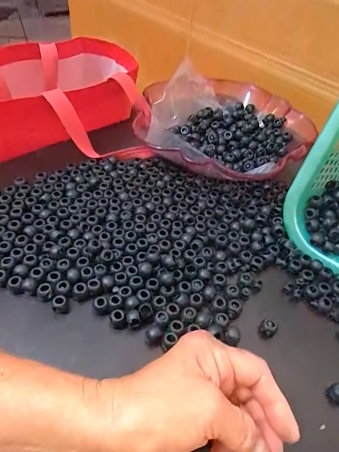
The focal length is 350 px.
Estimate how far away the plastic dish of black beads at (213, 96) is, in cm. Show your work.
Edges: (144, 93), (304, 157)
Physical span ≈ 25.1 cm
Span in pixels = √((304 - 144)² + (157 - 93)²) = 172 px
Distance from the camera = focal length · physical span / span in pixels = 350 · 25.1 / 172 = 51.1 cm
